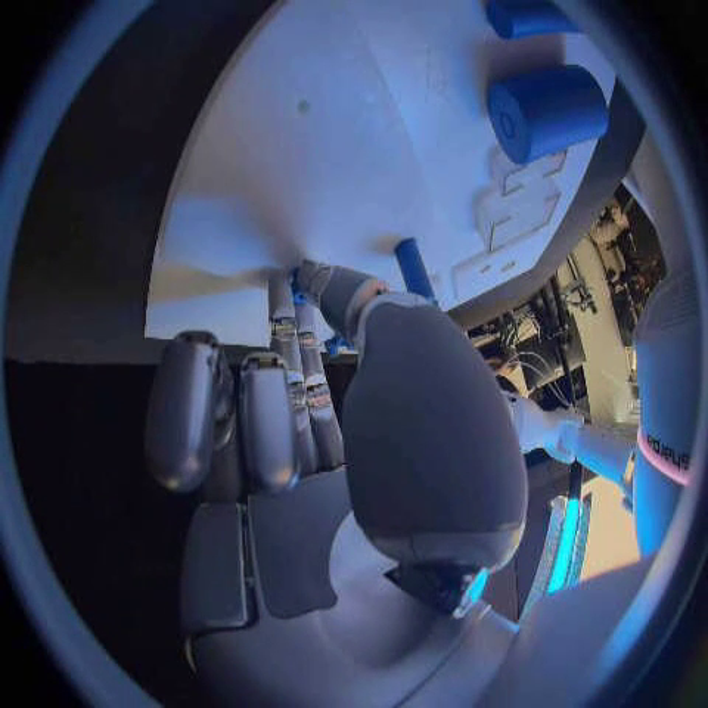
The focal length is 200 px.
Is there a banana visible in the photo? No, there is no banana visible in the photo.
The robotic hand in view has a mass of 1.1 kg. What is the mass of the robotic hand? 1.1 kg
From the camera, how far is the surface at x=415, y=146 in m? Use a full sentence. The distance between the lens and the surface at x=415, y=146 is 0.073 meters.
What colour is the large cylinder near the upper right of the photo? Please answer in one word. Blue
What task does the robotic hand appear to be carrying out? Grasping a small blue part
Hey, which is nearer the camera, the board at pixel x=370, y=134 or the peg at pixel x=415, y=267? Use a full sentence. Between the board at pixel x=370, y=134 and the peg at pixel x=415, y=267, the one that comes first in depth is the board.
